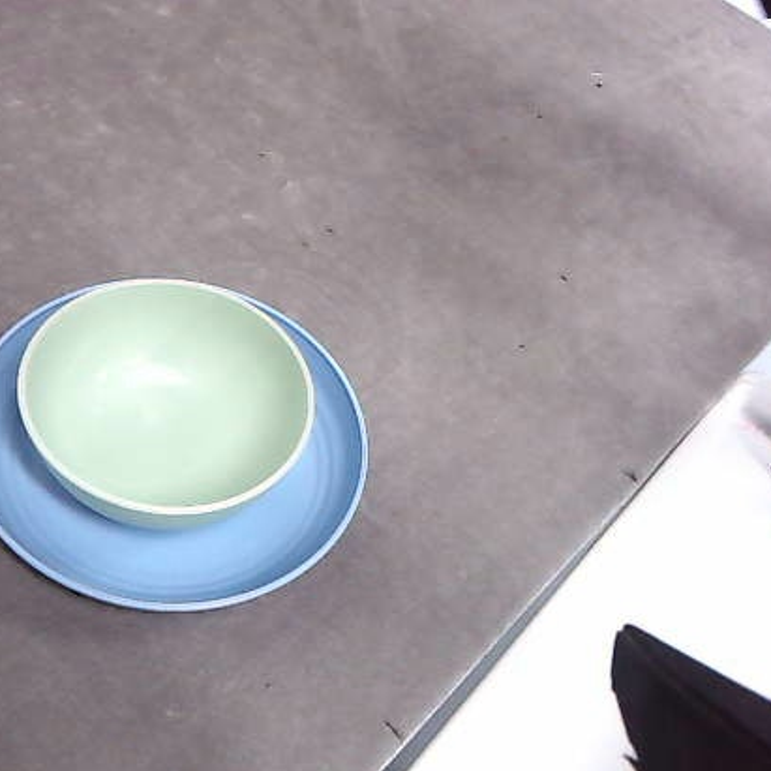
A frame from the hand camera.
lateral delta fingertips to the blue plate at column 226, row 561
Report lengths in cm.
left: 3.8cm

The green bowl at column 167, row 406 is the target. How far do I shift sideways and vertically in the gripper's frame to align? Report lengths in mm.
left: 73mm, down: 69mm

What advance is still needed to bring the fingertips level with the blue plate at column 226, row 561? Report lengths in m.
0.262m

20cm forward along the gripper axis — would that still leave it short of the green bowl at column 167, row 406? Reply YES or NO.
YES

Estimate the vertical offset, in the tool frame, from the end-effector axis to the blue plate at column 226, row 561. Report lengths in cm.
down: 12.5cm

